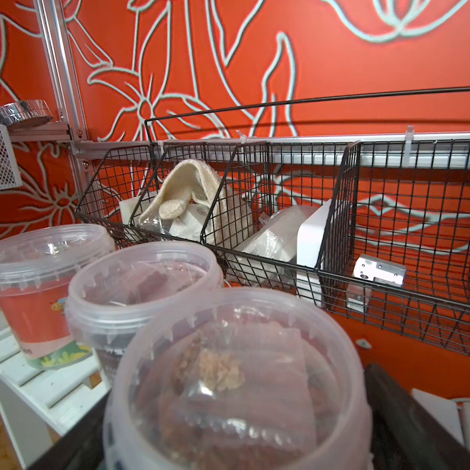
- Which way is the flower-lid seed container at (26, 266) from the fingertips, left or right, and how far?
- 125 millimetres to the left
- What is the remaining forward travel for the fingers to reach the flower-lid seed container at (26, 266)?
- 55 millimetres
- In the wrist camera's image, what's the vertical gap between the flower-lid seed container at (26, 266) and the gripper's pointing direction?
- 7 millimetres up
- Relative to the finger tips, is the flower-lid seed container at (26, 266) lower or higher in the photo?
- higher
